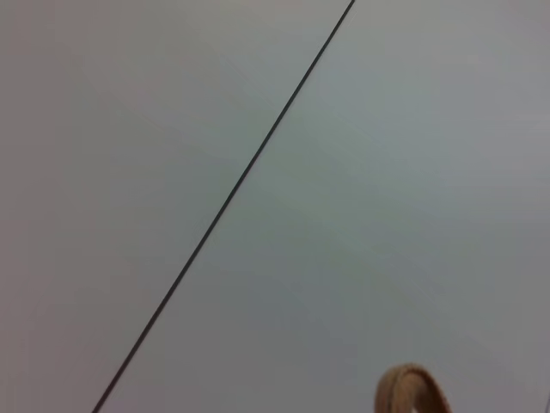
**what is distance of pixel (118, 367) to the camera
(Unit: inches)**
14.0 inches

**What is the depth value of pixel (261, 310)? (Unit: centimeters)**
40.1 centimeters

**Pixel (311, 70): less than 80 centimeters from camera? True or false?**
True

